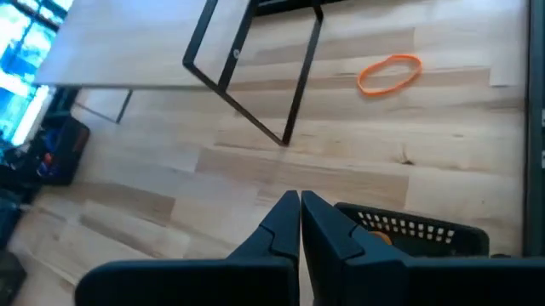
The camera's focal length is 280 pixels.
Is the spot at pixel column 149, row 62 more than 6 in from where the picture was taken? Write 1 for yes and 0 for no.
1

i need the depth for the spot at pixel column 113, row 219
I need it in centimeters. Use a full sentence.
The range from the camera to the spot at pixel column 113, row 219 is 46.4 cm.

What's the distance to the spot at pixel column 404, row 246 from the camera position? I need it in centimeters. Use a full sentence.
Looking through the camera, the spot at pixel column 404, row 246 is about 25.2 cm away.

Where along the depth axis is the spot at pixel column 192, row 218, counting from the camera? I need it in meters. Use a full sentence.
The spot at pixel column 192, row 218 has a depth from the camera of 0.386 m.

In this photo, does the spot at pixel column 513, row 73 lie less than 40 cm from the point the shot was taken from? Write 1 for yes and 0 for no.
1

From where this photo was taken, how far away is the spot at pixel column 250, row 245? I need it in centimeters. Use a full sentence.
The distance between the lens and the spot at pixel column 250, row 245 is 6.3 cm.

